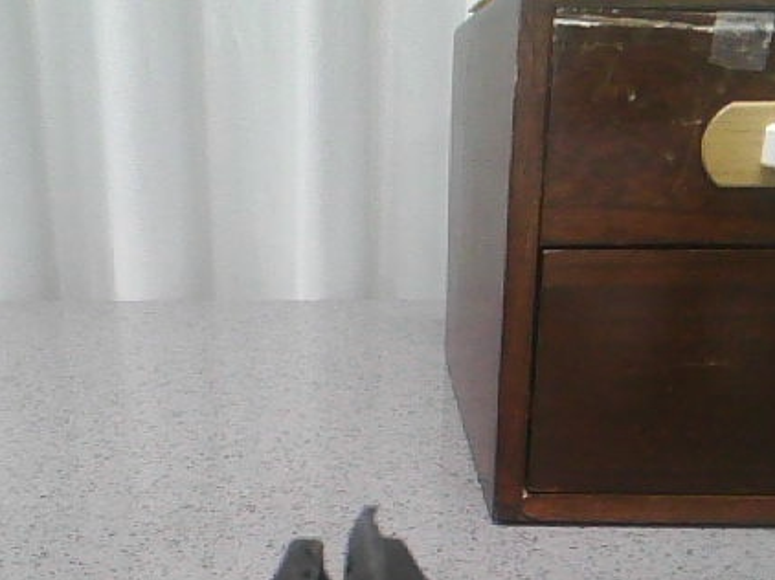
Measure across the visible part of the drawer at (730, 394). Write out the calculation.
Real size ≈ 9.9 cm
Edge pixels: (730, 250), (730, 494)
Size in pixels = 494 - 250 = 244 px
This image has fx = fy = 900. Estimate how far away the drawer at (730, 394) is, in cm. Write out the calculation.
Distance from the camera = focal length × real size / size in pixels = 900 × 9.9 / 244 = 36.5 cm
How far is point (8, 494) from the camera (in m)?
0.41
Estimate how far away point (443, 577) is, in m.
0.33
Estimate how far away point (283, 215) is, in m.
0.76
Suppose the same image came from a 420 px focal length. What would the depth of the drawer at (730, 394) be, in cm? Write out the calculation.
Distance from the camera = focal length × real size / size in pixels = 420 × 9.9 / 244 = 17.0 cm
